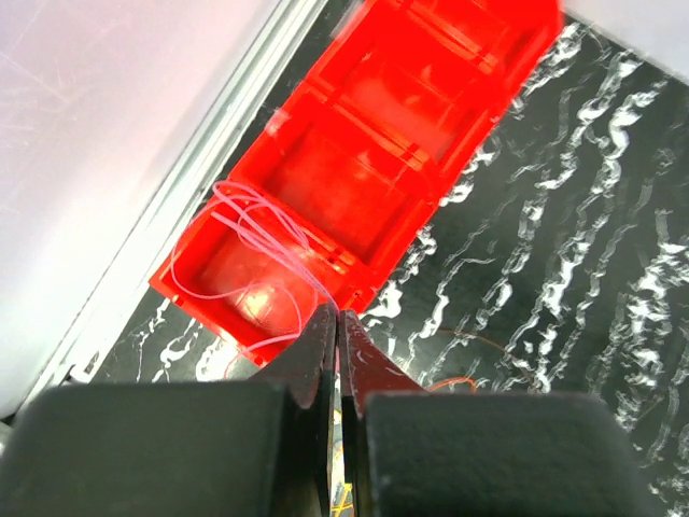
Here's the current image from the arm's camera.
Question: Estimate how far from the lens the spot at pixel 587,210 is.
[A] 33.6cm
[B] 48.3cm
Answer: B

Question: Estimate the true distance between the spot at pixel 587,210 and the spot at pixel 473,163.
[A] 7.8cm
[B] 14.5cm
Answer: B

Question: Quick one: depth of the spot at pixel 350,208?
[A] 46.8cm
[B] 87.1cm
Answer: A

